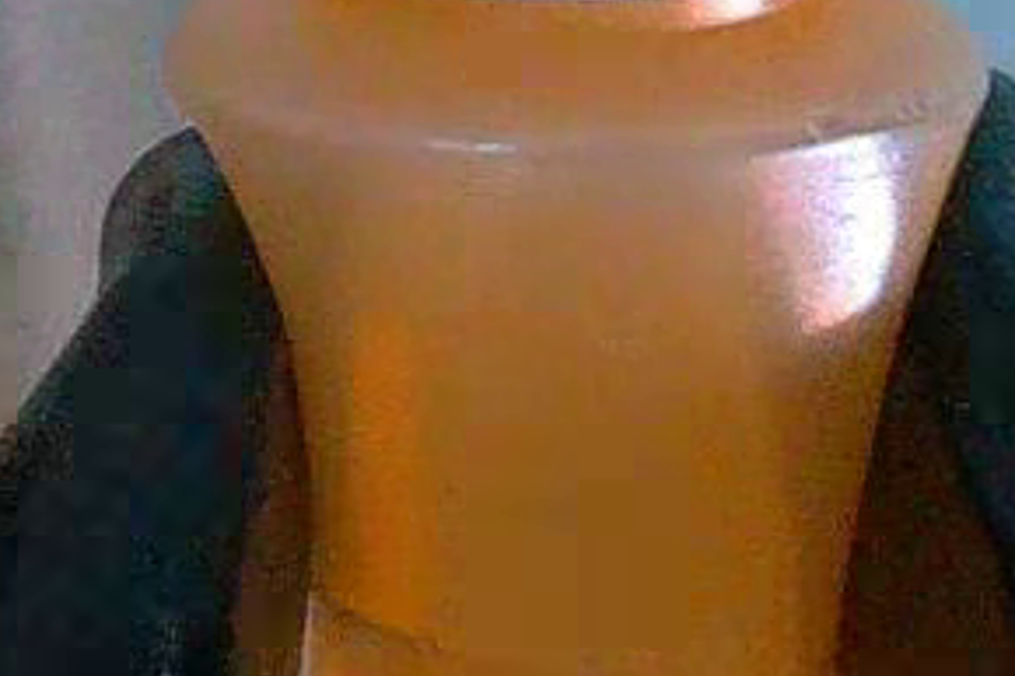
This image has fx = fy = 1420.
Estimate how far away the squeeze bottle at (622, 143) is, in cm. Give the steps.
Physical size: about 3.7 cm
Endpoints: (211, 143), (960, 143)
Apparent size = 960 - 211 = 749 px
Distance from the camera = focal length * physical size / apparent size = 1420 * 3.7 / 749 = 7.0 cm
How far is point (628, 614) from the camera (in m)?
0.076
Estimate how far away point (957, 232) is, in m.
0.072
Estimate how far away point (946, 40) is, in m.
0.073
